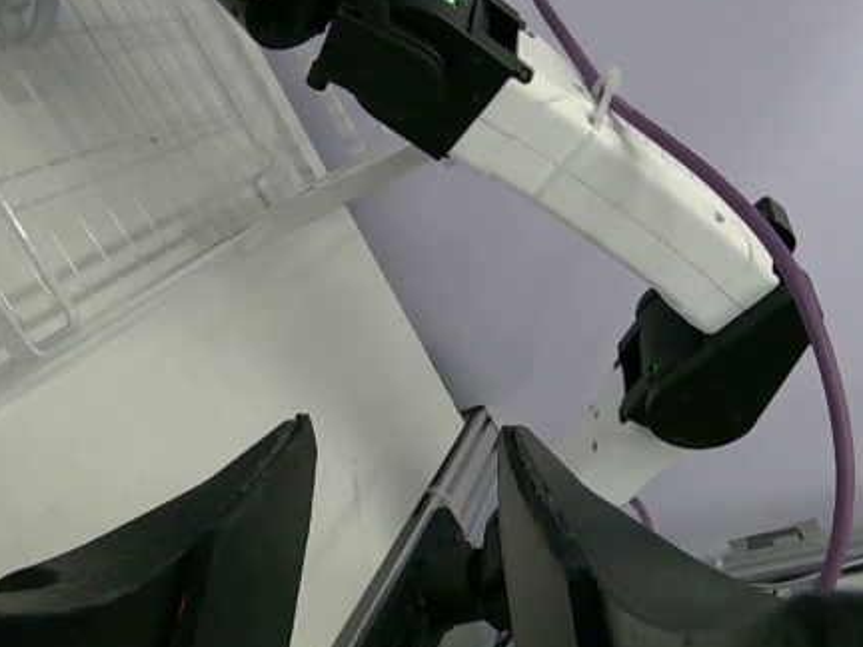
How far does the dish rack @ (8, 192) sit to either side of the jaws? Best guess: 0.268 metres to the left.
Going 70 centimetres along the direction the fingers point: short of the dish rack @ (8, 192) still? No
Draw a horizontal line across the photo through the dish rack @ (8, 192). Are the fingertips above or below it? In the photo, the fingertips are below the dish rack @ (8, 192).
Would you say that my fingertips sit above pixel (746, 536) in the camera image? Yes.
